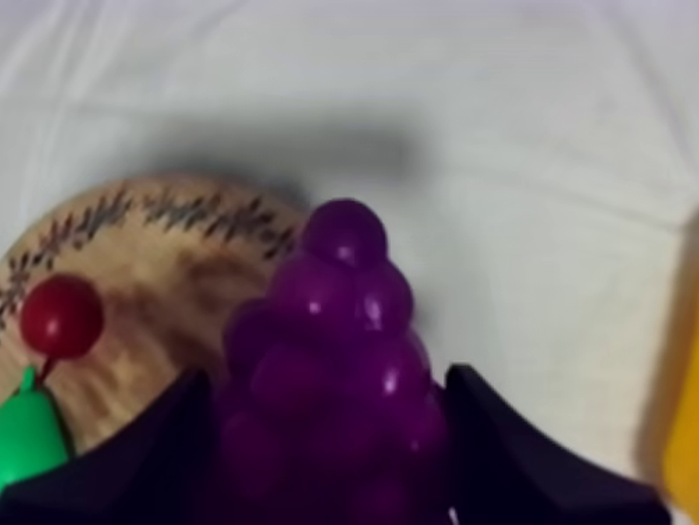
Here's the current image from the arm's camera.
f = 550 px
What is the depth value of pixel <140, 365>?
Depth: 295 mm.
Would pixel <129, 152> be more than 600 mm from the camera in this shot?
No
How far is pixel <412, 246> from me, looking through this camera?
I'd say 303 mm.
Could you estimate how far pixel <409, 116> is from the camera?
It's roughly 304 mm from the lens.
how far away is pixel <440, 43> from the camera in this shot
306 mm, roughly.
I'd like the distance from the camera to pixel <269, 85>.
Pixel <269, 85> sits about 302 mm away.
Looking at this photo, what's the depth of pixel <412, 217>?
I'd estimate 303 mm.
